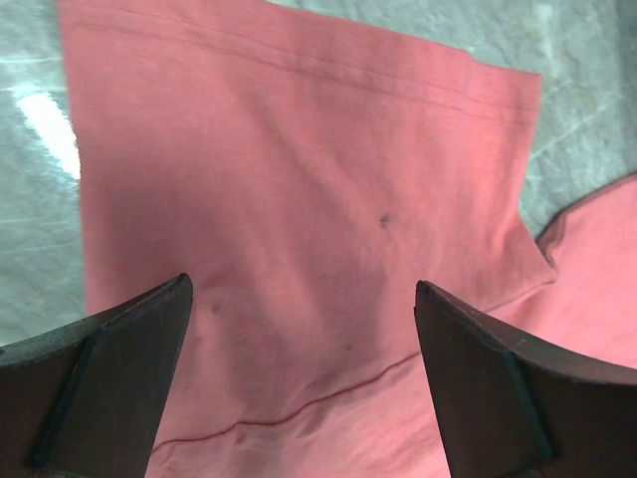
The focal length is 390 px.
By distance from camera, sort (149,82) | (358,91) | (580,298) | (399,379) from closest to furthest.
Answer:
(149,82), (358,91), (399,379), (580,298)

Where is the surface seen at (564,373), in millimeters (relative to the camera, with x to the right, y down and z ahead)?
(41, 22, 64)

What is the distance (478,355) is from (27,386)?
0.090 meters

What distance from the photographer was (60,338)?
0.286 feet

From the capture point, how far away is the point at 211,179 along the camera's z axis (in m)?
0.146

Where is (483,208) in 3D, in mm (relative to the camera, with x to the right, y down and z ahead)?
(80, -16, 187)

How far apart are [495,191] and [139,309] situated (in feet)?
0.531

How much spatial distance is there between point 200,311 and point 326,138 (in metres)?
0.087

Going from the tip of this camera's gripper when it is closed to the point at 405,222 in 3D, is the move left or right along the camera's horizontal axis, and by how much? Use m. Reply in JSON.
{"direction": "right", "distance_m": 0.046}

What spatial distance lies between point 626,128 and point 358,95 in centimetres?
15.2

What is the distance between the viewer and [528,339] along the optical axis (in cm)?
9.0

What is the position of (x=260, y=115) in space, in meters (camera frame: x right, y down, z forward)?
(-0.021, -0.047, 0.145)

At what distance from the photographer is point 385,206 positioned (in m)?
0.171

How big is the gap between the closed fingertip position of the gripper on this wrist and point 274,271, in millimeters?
20

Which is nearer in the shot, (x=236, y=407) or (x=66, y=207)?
(x=66, y=207)

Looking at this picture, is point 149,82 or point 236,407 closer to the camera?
point 149,82

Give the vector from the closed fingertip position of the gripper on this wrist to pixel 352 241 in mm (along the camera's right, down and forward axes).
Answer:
(22, -18, 22)

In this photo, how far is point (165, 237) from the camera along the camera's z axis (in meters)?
0.147

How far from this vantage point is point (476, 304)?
20.3 centimetres

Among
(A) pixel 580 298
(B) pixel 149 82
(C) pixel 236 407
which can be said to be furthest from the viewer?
(A) pixel 580 298

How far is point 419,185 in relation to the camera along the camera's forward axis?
173mm

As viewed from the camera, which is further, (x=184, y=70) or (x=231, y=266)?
(x=231, y=266)

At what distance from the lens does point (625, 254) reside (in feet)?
0.748

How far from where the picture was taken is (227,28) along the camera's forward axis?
133 millimetres

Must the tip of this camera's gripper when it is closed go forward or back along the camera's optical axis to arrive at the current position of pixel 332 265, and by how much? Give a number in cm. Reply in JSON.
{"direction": "forward", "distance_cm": 2.3}

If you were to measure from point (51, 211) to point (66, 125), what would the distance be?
0.098 feet
